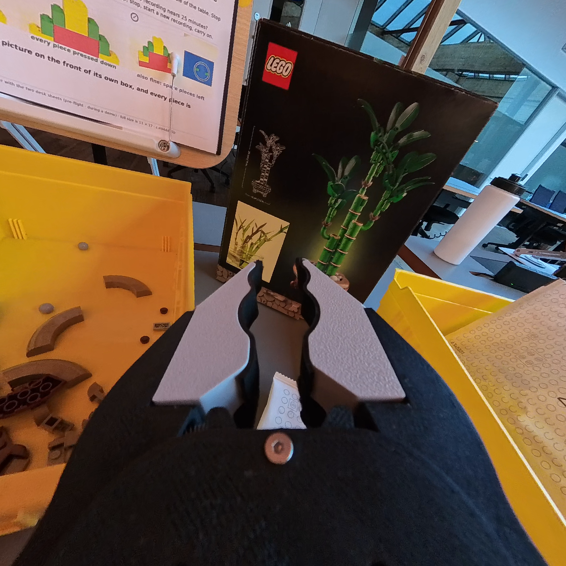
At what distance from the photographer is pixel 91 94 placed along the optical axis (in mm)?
243

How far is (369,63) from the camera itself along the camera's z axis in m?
0.178

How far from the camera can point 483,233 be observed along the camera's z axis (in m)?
0.573

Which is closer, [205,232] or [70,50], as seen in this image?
[70,50]

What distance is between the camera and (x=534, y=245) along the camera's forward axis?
11.568 ft

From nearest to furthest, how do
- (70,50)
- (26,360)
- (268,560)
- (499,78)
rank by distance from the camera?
(268,560) < (26,360) < (70,50) < (499,78)

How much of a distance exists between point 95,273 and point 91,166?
0.119 meters

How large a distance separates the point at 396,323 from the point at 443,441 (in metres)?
0.241

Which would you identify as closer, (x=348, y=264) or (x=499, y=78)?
(x=348, y=264)

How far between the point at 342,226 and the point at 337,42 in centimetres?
470.5

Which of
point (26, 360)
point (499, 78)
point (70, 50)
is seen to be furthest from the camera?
point (499, 78)

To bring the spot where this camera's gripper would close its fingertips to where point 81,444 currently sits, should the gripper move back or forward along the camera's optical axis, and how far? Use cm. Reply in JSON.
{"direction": "back", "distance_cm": 9.8}

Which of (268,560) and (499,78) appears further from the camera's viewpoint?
(499,78)

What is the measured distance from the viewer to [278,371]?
25.2 cm

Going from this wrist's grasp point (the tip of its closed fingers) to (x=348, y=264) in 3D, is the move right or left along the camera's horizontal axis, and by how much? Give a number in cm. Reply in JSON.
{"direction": "right", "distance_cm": 7.4}

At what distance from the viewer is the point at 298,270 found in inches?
5.13

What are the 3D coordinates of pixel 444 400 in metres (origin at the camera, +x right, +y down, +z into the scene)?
(0.043, 0.031, 0.063)

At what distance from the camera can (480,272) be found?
63.7cm

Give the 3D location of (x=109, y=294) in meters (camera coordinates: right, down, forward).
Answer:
(-0.190, 0.013, 0.260)

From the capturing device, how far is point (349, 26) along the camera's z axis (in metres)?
3.348

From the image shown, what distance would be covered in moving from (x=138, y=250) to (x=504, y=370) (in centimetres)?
47.2

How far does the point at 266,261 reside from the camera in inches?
11.45

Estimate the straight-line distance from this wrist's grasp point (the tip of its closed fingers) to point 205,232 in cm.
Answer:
30.7

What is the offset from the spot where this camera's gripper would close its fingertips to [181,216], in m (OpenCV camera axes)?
(-0.135, -0.076, 0.166)

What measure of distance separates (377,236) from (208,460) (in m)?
0.236

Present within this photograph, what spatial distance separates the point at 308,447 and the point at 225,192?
2583 mm

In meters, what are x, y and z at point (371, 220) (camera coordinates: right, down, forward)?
(0.087, -0.062, 0.233)
